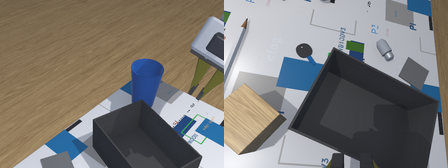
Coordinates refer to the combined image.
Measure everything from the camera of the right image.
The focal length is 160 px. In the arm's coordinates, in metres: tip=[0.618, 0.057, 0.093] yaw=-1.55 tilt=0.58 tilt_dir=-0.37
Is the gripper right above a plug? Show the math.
Plug: at (384, 49)
Going straight down, the gripper lands at: (324, 147)
Offset right in the picture ≈ 0.104 m
Offset up in the picture ≈ 0.173 m
Picture right, in the arm's axes = (cos(yaw), sin(yaw)) = (cos(-1.55), sin(-1.55)) = (0.021, -1.000)
Picture up, in the arm's axes = (-sin(yaw), cos(yaw)) = (1.000, 0.021)
Move = offset right × picture right + offset up × picture up = 0.104 × (0.021, -1.000) + 0.173 × (1.000, 0.021) = (0.175, -0.100) m
Target = tip + move = (0.618, 0.057) + (0.175, -0.100) = (0.793, -0.043) m
Length of the move = √(0.175² + (-0.100)²) = 0.202 m
Lined up (within 0.02 m)? 0.202 ≥ 0.02, so no
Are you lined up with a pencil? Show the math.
Pencil: at (229, 60)
Going straight down, the gripper lands at: (324, 147)
Offset right in the picture ≈ -0.146 m
Offset up in the picture ≈ 0.123 m
Picture right, in the arm's axes = (cos(yaw), sin(yaw)) = (cos(-1.55), sin(-1.55)) = (0.021, -1.000)
Picture up, in the arm's axes = (-sin(yaw), cos(yaw)) = (1.000, 0.021)
Move = offset right × picture right + offset up × picture up = -0.146 × (0.021, -1.000) + 0.123 × (1.000, 0.021) = (0.120, 0.149) m
Target = tip + move = (0.618, 0.057) + (0.120, 0.149) = (0.738, 0.206) m
Length of the move = √(0.120² + 0.149²) = 0.191 m
Lined up (within 0.02 m)? 0.191 ≥ 0.02, so no
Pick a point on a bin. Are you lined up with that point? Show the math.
Bin: at (369, 117)
Going straight down, the gripper lands at: (324, 147)
Offset right in the picture ≈ 0.073 m
Offset up in the picture ≈ 0.046 m
Picture right, in the arm's axes = (cos(yaw), sin(yaw)) = (cos(-1.55), sin(-1.55)) = (0.021, -1.000)
Picture up, in the arm's axes = (-sin(yaw), cos(yaw)) = (1.000, 0.021)
Move = offset right × picture right + offset up × picture up = 0.073 × (0.021, -1.000) + 0.046 × (1.000, 0.021) = (0.048, -0.072) m
Target = tip + move = (0.618, 0.057) + (0.048, -0.072) = (0.666, -0.015) m
Length of the move = √(0.048² + (-0.072)²) = 0.087 m
Lined up (within 0.02 m)? 0.087 ≥ 0.02, so no
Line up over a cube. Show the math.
Cube: at (244, 120)
Going straight down, the gripper lands at: (324, 147)
Offset right in the picture ≈ -0.094 m
Offset up in the picture ≈ 0.032 m
Picture right, in the arm's axes = (cos(yaw), sin(yaw)) = (cos(-1.55), sin(-1.55)) = (0.021, -1.000)
Picture up, in the arm's axes = (-sin(yaw), cos(yaw)) = (1.000, 0.021)
Move = offset right × picture right + offset up × picture up = -0.094 × (0.021, -1.000) + 0.032 × (1.000, 0.021) = (0.030, 0.095) m
Target = tip + move = (0.618, 0.057) + (0.030, 0.095) = (0.648, 0.152) m
Length of the move = √(0.030² + 0.095²) = 0.100 m
Lined up before moving (within 0.02 m)? 0.100 ≥ 0.02, so no
